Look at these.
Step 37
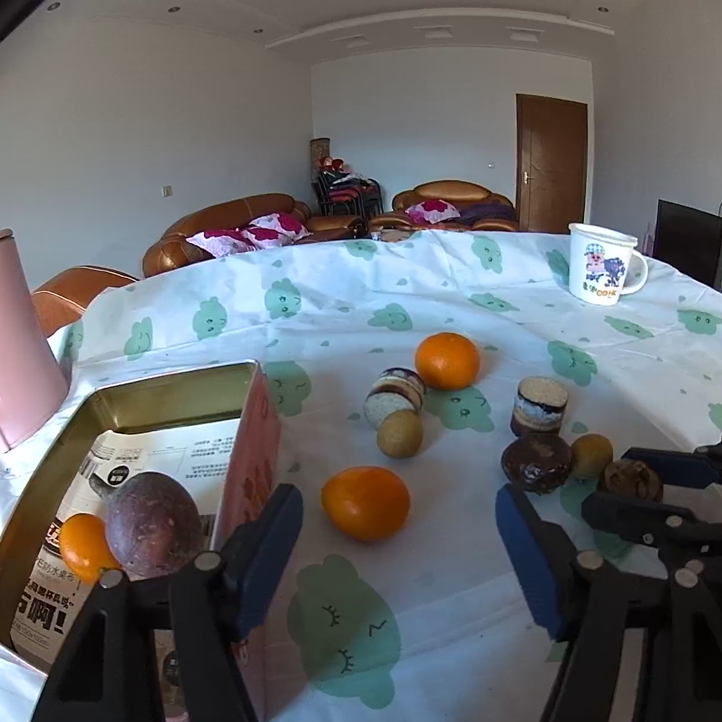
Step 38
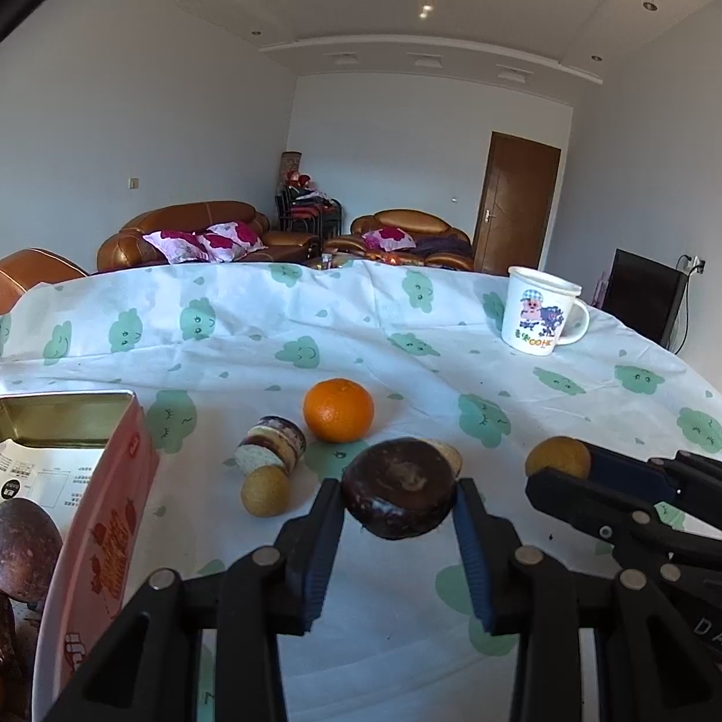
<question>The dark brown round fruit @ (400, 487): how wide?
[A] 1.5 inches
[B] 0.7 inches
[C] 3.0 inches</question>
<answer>A</answer>
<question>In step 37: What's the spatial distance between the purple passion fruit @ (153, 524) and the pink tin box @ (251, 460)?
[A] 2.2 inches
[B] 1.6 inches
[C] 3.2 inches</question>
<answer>A</answer>
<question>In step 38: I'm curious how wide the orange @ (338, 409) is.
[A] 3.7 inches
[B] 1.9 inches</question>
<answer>B</answer>
